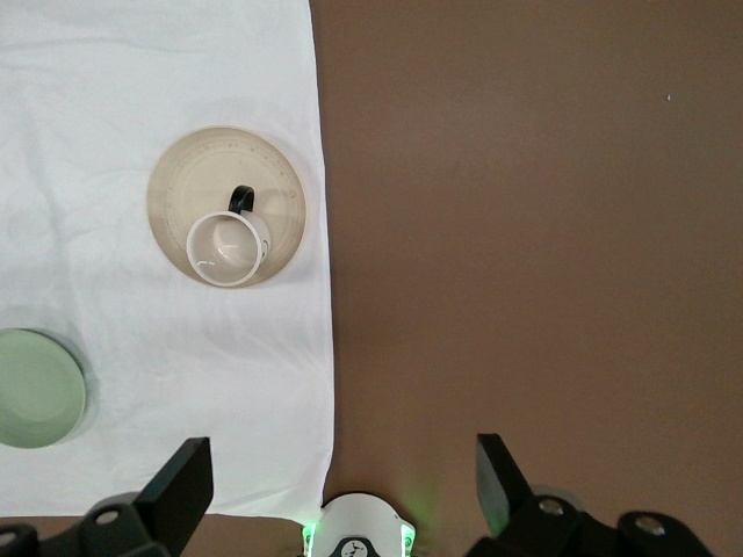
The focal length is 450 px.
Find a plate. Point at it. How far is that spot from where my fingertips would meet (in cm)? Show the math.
Where the fingertips would meet: at (344, 443), depth: about 16.4 cm
Plate: at (194, 179), depth: about 62.5 cm
Ahead = object depth - fingertip depth = 62.5 - 16.4 = 46.1 cm
Right of the fingertips: about -24.0 cm
Down from the fingertips: about -20.1 cm
Total distance = sqrt(ahead^2 + right^2 + down^2) = sqrt(46.1^2 + (-24.0)^2 + (-20.1)^2) = 55.7 cm
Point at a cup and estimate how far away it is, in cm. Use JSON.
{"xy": [228, 243], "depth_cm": 64.2}
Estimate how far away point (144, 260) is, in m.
0.656
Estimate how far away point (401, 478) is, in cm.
72.6
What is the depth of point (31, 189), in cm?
63.6
